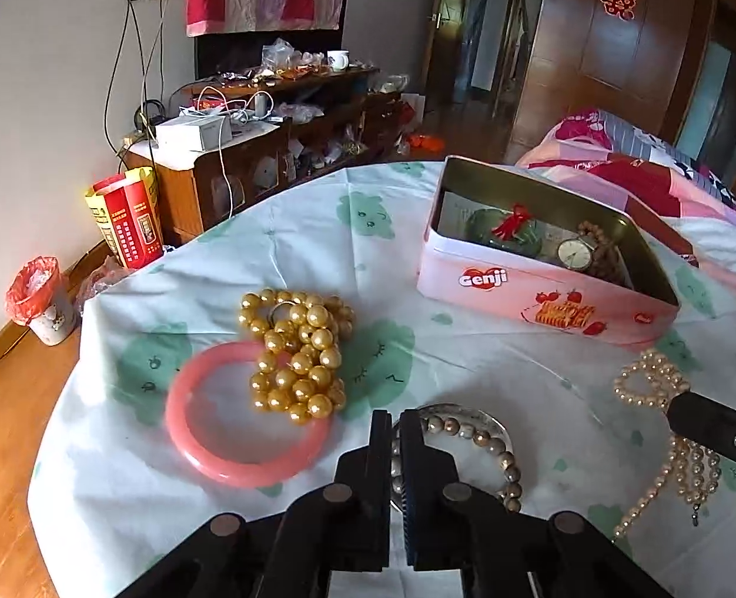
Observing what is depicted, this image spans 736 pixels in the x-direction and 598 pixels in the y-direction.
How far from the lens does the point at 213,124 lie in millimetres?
890

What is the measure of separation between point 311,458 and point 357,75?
1656mm

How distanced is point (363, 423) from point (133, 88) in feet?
4.69

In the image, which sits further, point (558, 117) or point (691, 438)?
point (558, 117)

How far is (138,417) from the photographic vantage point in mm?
140

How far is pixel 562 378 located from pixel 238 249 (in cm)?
23.3

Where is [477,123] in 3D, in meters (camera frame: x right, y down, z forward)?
(1.019, -1.720, 3.097)

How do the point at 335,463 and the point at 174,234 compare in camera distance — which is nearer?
the point at 335,463

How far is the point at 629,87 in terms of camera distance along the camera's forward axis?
1.90 m

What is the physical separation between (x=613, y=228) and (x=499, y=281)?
20.1 centimetres

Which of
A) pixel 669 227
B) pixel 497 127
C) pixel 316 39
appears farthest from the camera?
pixel 497 127

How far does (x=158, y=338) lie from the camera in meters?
0.18

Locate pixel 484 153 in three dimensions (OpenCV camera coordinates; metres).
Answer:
(0.814, -1.058, 2.364)

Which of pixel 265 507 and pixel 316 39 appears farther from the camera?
pixel 316 39

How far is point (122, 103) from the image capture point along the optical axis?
93.9 cm

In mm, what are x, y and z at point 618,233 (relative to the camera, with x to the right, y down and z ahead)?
(254, -73, 302)

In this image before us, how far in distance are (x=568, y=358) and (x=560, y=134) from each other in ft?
4.84

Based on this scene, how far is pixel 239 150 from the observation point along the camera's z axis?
3.398 ft

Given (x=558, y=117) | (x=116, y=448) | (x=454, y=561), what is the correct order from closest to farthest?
(x=454, y=561) → (x=116, y=448) → (x=558, y=117)

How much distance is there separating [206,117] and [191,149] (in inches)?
4.60

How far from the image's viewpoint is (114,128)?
0.97 m

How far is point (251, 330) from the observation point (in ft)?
0.63

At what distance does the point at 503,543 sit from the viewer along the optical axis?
5.7 centimetres
